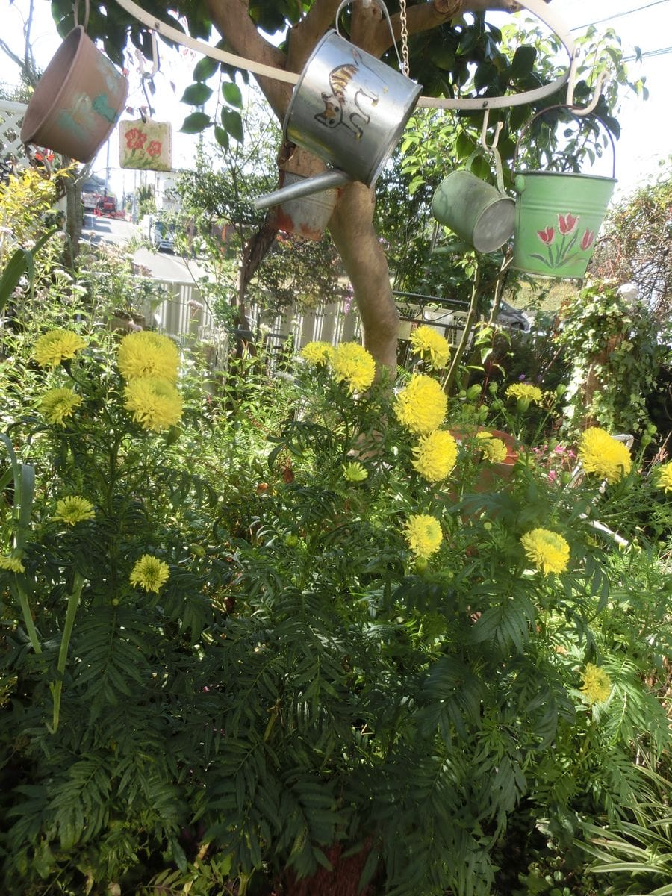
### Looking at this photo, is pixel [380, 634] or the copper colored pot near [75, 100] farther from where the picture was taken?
The copper colored pot near [75, 100]

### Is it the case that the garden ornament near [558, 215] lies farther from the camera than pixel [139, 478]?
Yes

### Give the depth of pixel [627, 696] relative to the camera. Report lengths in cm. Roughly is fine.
80 cm

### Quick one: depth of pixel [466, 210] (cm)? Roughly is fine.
105 cm

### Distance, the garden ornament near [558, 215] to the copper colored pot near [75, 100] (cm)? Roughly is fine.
63 cm

